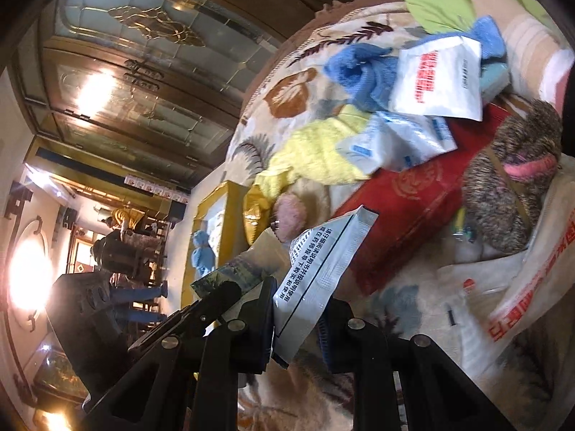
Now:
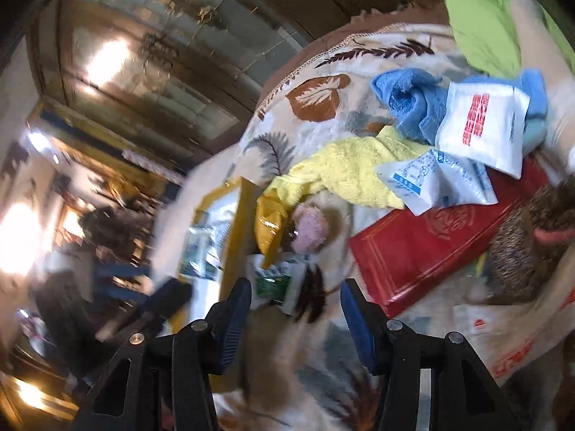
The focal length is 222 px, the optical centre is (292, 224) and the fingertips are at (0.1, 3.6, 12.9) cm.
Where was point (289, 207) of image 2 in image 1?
[271, 199]
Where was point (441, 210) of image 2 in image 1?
[407, 171]
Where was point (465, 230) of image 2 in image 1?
[434, 186]
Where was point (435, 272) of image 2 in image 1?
[409, 235]
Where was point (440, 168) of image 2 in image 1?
[391, 128]
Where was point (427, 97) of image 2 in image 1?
[376, 68]
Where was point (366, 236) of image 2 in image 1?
[342, 212]
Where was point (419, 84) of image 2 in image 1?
[366, 57]
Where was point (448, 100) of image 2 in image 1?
[398, 66]
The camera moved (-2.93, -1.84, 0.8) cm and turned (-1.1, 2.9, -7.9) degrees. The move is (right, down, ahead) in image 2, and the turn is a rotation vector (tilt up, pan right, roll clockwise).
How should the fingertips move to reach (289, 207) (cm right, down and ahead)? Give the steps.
Match in image 1: (271, 199)
Lens distortion: small
Without the rotation = (271, 199) rotated by (1.1, -2.9, 7.9) degrees = (264, 191)
Shift in x = 264 - 289 = -25 px
Pixels from centre = 264 - 292 = -28 px
Depth = (focal length · move right - pixels from centre · move ahead) / shift = (222 · (-2.93) - (-28) · 0.8) / (-25) = (-650.46 - (-22.4)) / (-25) = -628.06 / (-25) = 25.1 cm
Right of the camera = (x - centre x) · depth / focal length = (289 - 292) · 25.1 / 222 = -0.3 cm
Down from the camera = (y - centre y) · depth / focal length = (207 - 224) · 25.1 / 222 = -1.9 cm
Offset = (right, down, depth) - fingertips = (-0.3, -1.9, 25.1) - (0.1, 3.6, 12.9) = (-0.4, -5.5, 12.2) cm
Would the fingertips close on that exact spot? no
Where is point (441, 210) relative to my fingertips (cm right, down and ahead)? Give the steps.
Match in image 1: (407, 171)
Lens distortion: too large to triangulate
Estimated depth ≈ 13.4 cm
Right of the camera ≈ 10.7 cm
Down from the camera ≈ -1.0 cm
Offset = (right, down, depth) - fingertips = (10.7, -1.0, 13.4) - (0.1, 3.6, 12.9) = (10.6, -4.6, 0.5) cm
Would the fingertips close on that exact spot? no
